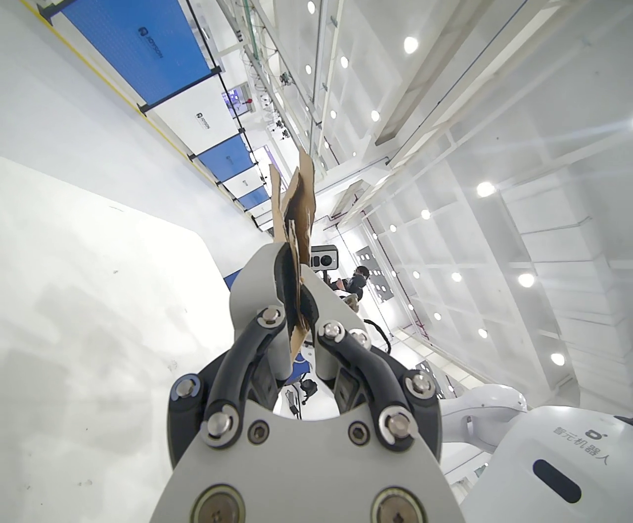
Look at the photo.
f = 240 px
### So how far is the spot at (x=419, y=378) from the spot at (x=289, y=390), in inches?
Around 125.3 in.

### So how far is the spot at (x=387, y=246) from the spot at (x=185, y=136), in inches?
Around 235.2 in.

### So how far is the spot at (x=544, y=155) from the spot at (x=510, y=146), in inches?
Around 17.2 in.

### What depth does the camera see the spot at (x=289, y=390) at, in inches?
Around 113.8 in.

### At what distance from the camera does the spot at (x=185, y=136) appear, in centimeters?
Around 369.2 cm.

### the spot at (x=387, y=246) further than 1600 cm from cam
No.

